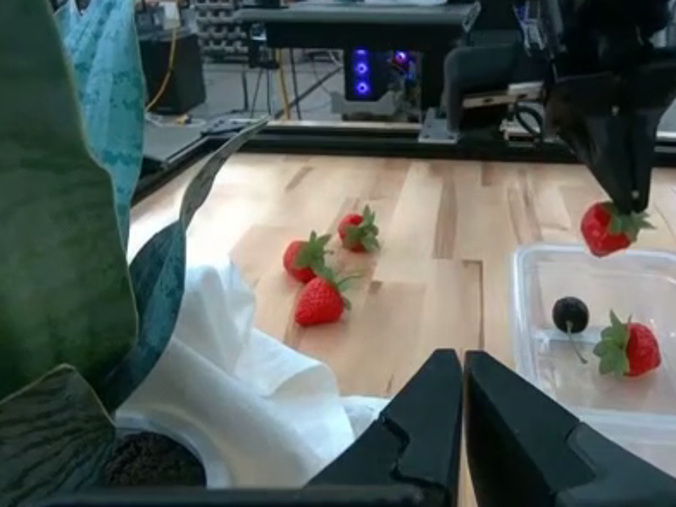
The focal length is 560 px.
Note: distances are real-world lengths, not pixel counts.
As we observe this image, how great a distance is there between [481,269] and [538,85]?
19.6 cm

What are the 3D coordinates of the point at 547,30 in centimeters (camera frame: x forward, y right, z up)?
(31.8, 12.3, 13.1)

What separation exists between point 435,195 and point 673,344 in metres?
0.320

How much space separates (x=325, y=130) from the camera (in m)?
0.800

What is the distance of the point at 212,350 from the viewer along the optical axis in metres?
0.220

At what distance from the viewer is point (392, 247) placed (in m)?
0.515

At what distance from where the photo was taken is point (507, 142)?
725 mm

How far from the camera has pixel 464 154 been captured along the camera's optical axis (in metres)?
0.732

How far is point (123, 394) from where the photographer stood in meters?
0.161

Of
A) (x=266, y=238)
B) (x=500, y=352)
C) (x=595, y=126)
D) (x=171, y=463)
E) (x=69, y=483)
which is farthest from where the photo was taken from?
(x=266, y=238)

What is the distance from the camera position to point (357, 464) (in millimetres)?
62

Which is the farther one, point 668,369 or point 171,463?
point 668,369

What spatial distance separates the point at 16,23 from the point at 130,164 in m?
0.117

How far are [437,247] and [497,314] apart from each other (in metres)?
0.118

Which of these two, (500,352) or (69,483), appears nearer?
(69,483)

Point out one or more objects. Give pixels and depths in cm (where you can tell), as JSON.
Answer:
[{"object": "small berry", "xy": [569, 312], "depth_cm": 37.1}, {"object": "cloth", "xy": [242, 385]}, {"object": "strawberry", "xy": [628, 347], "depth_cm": 32.7}]

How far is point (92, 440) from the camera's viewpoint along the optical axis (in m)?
0.150

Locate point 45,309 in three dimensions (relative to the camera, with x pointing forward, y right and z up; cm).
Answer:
(12.4, -6.0, -1.2)
